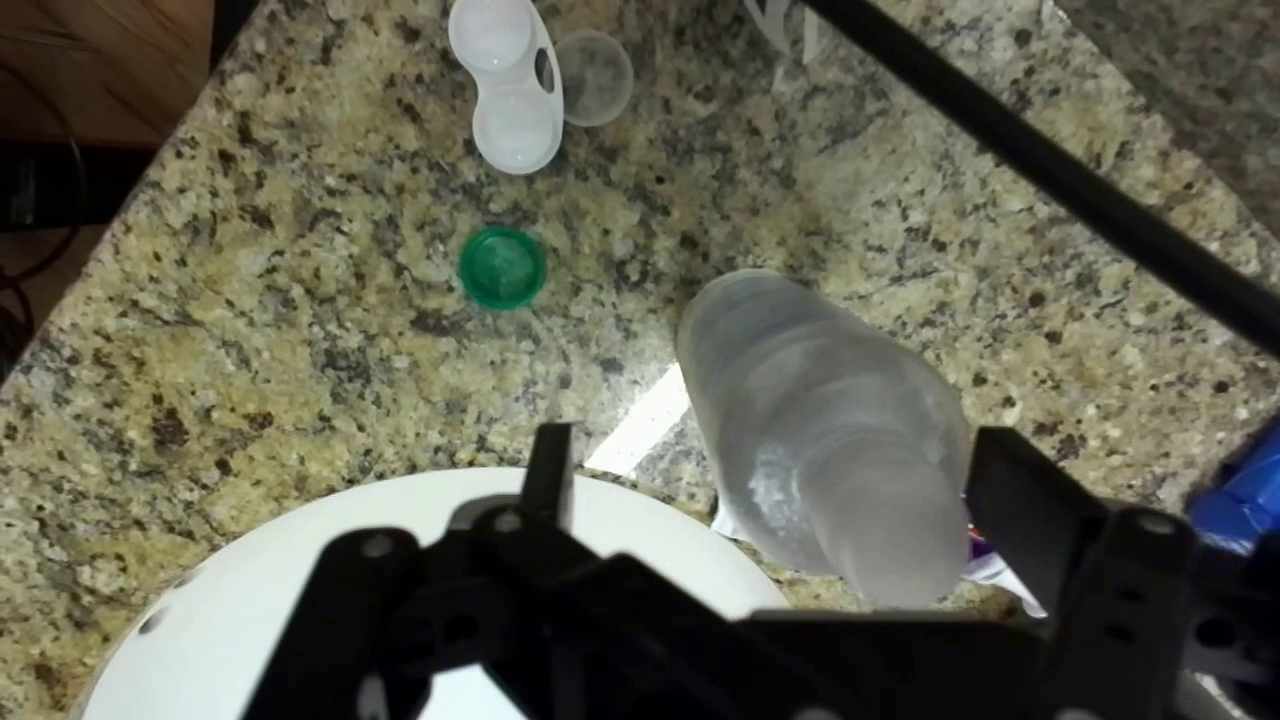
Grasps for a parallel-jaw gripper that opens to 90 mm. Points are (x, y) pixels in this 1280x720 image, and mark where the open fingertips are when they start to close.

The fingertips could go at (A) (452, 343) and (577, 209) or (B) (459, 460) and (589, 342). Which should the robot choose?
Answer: A

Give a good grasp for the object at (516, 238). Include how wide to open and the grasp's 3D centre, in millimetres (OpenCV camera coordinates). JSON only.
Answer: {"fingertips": [[457, 318], [547, 214]], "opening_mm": 52, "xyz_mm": [-51, -36, 270]}

